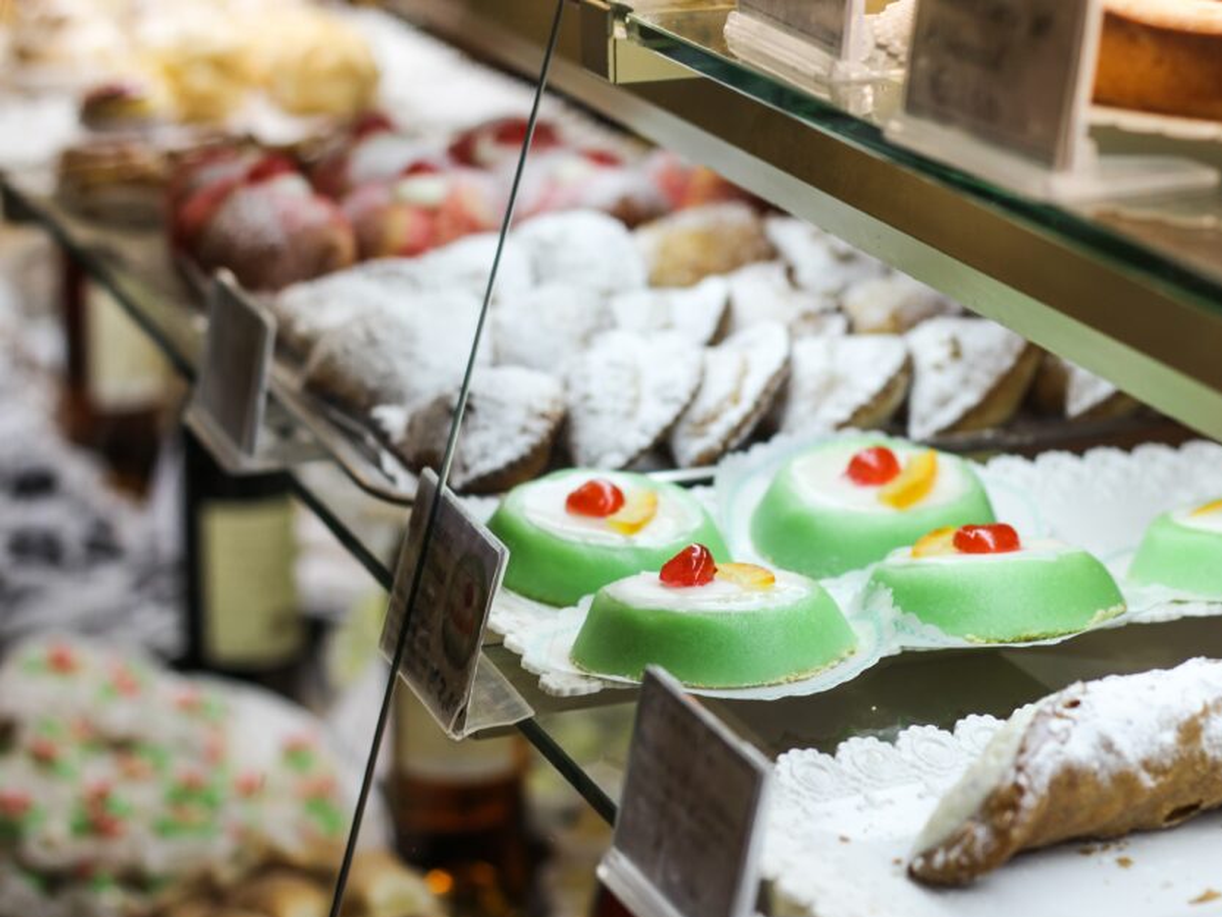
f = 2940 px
Query: Please tell me the depth of the dessert tray liner seen at (1024, 502) as seen from the camera. Use centimetres. Round it.
Result: 99
Query: Taking 30 centimeters as the threshold, is the plastic price tag holder seen at (701, 848) beyond it from the camera?
Result: Yes.
Query: Find the distance between the white icing top seen at (709, 593) and the camera. Use centimetres. Round it.
Result: 86
Query: Could you estimate how far the cannolo pastry seen at (1165, 757) is from the camera? Use centimetres. Round it.
Result: 76
